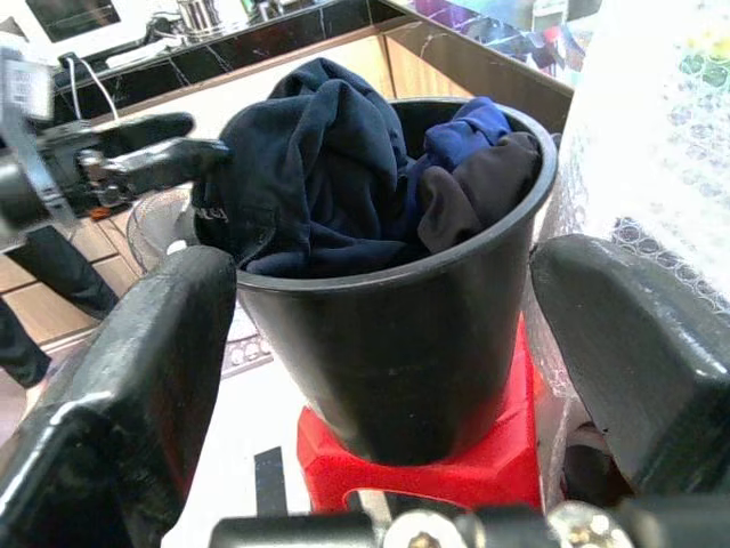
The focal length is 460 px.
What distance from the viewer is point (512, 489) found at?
1.419 ft

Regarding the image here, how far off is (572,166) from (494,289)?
0.090 meters

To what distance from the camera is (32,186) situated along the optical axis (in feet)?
0.911

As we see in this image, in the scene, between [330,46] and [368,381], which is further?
[330,46]

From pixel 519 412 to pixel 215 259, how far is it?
453 mm

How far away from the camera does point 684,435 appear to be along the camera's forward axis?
60 millimetres

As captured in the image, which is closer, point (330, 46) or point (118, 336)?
point (118, 336)

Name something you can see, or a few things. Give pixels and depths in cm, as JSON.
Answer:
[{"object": "bucket", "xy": [398, 353], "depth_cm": 31.6}]

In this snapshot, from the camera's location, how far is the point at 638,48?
0.212 metres

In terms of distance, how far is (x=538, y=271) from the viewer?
99 mm

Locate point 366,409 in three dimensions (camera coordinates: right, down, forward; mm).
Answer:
(8, 122, 378)

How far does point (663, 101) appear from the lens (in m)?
0.205

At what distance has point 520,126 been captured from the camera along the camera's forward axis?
367 mm

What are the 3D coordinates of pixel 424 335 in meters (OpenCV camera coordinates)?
(0.045, 0.049, 0.306)

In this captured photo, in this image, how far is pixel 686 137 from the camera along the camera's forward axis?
0.201 meters

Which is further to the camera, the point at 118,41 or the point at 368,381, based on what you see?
the point at 118,41

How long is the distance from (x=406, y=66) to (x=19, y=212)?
1.012 metres

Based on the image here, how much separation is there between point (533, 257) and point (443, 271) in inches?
6.37
